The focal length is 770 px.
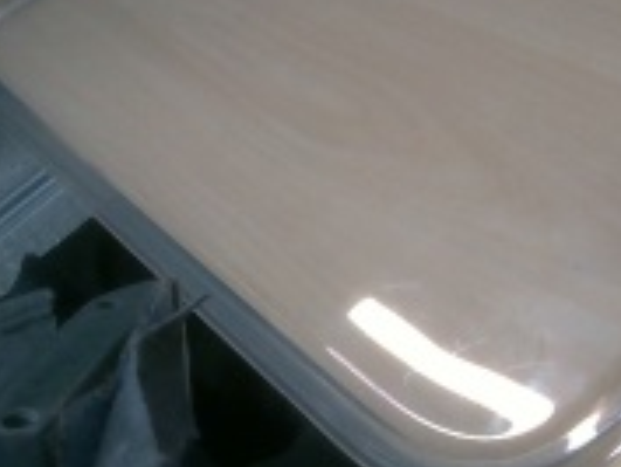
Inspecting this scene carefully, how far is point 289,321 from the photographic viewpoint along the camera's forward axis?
18.4cm

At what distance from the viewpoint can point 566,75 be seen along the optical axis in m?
0.20

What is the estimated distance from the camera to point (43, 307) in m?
0.35

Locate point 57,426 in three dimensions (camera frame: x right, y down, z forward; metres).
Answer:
(-0.022, 0.017, 0.069)

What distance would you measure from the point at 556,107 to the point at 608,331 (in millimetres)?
69

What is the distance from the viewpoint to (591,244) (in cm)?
16.8

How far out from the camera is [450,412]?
154mm

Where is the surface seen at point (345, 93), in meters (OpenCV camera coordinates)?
(0.011, -0.042, 0.230)

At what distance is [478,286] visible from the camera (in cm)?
17.1

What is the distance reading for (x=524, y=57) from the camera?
213 millimetres

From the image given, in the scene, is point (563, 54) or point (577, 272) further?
point (563, 54)

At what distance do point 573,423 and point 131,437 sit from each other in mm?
95

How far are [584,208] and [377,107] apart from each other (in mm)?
71

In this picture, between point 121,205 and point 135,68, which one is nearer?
point 121,205

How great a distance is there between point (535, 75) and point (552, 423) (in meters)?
0.10

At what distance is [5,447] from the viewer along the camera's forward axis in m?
0.07

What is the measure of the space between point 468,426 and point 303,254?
6.5cm

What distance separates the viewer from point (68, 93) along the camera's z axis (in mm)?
279

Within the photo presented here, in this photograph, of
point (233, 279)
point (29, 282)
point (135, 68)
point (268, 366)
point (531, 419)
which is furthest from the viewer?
point (29, 282)

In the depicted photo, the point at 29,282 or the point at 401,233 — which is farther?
the point at 29,282

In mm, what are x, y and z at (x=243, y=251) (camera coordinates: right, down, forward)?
(-17, 5, 203)

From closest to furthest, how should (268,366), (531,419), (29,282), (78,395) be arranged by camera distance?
(78,395)
(531,419)
(268,366)
(29,282)

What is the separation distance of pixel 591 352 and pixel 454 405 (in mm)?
30
